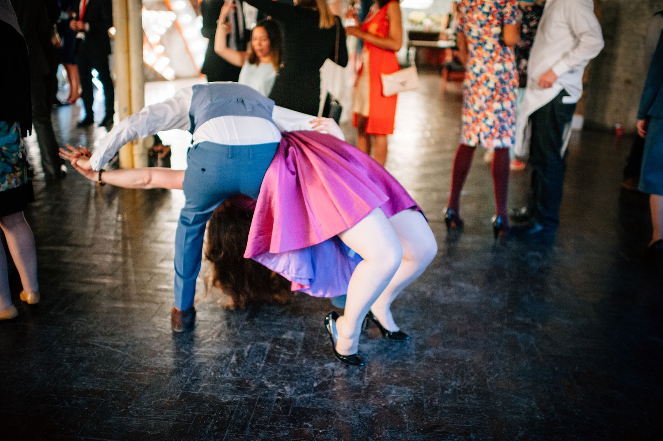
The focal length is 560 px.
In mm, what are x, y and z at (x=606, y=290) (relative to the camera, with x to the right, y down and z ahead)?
(1716, 438, 3527)

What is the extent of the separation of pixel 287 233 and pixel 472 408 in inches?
42.3

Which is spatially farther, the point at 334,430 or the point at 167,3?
the point at 167,3

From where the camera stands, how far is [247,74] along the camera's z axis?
3.85 m

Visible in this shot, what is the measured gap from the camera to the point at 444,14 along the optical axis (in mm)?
21609

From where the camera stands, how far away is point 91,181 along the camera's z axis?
5211 millimetres

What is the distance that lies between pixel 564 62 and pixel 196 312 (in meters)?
3.01

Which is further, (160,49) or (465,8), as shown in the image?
(160,49)

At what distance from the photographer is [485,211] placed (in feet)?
16.0

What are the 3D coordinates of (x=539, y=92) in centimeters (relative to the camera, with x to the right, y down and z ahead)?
(152, -94, 413)

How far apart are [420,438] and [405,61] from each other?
1827cm

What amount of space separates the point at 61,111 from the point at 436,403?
25.0 feet

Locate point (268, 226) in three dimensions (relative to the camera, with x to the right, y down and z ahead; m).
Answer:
(-0.28, 0.03, 2.50)

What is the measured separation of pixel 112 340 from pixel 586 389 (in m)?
2.25

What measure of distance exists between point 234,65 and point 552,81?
2.30m

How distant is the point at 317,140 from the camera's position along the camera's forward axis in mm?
2553

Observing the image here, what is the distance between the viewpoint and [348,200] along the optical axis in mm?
2307

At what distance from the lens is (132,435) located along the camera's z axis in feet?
7.07

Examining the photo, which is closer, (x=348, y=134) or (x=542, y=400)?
(x=542, y=400)

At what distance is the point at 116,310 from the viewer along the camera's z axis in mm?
3084

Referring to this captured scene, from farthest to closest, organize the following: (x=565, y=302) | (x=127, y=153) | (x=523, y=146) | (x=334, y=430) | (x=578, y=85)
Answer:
(x=523, y=146), (x=127, y=153), (x=578, y=85), (x=565, y=302), (x=334, y=430)

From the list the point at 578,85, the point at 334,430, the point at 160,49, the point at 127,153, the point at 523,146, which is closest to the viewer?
the point at 334,430

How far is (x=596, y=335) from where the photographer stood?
3.01 meters
